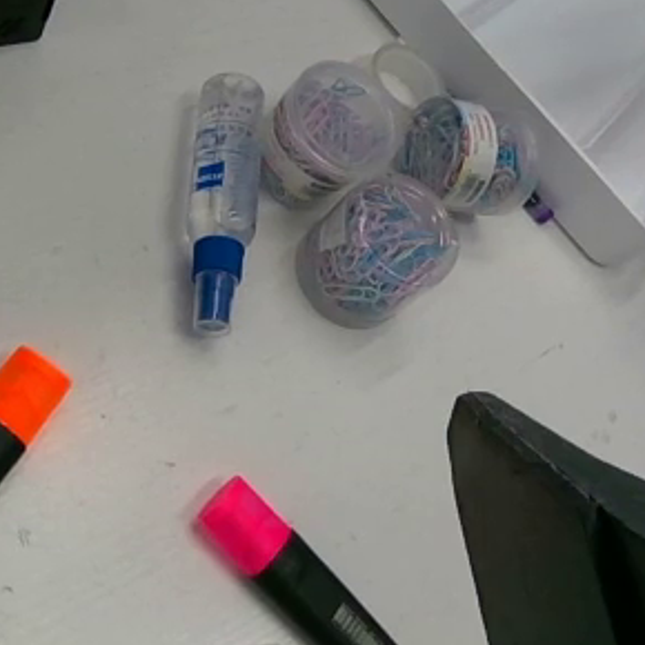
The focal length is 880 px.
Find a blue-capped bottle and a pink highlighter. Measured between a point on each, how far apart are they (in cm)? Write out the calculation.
Blue-capped bottle: pixel (234, 101), depth ≈ 41.4 cm
Pink highlighter: pixel (239, 519), depth ≈ 34.5 cm
Difference in the image plane ≈ 18.2 cm
Depth difference = 41.4 − 34.5 = 6.9 cm
Straight-line distance = √(difference in the image plane² + depth difference²) = √(18.2² + 6.9²) = 19.5 cm
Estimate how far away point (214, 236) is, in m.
0.39
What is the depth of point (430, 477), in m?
0.41
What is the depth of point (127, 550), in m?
0.34
